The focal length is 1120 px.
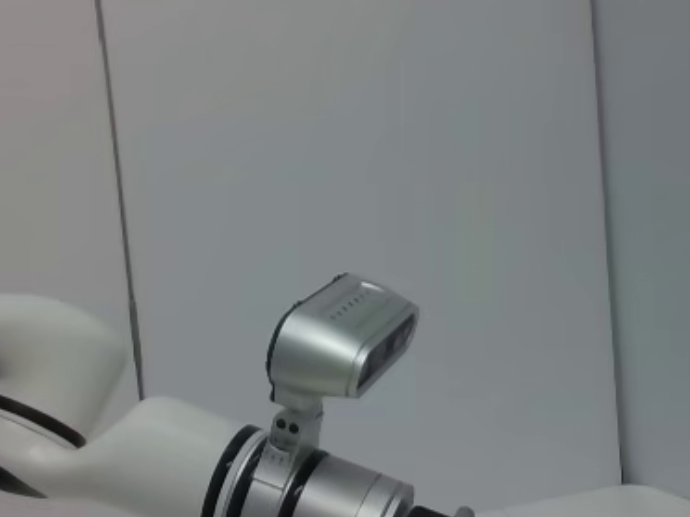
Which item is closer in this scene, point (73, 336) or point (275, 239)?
point (73, 336)

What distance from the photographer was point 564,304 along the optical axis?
931mm

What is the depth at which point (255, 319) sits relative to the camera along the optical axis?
2.746 feet

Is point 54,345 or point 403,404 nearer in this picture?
point 54,345

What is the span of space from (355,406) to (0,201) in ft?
0.97

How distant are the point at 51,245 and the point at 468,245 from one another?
1.041 feet

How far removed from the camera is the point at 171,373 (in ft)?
2.69

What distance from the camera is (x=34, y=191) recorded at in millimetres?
779

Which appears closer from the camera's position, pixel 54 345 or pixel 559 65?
pixel 54 345

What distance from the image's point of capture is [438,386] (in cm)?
89.4

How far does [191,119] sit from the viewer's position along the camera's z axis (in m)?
0.81

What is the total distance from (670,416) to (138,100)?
0.48 metres

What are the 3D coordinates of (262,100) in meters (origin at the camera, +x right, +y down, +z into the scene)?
(-0.060, -0.115, 0.828)

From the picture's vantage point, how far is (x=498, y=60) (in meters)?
0.89

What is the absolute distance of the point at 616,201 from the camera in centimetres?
92.7

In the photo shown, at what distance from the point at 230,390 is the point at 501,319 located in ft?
0.75

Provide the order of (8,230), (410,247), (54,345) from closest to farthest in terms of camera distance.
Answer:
1. (54,345)
2. (8,230)
3. (410,247)

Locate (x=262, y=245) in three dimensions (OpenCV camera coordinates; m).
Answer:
(-0.061, -0.010, 0.835)

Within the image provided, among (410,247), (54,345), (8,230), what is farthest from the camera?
(410,247)

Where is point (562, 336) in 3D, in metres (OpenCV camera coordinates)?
(0.183, 0.066, 0.932)

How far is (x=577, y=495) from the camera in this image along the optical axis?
937mm

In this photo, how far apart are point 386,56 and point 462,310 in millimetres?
209

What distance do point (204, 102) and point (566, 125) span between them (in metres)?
0.30
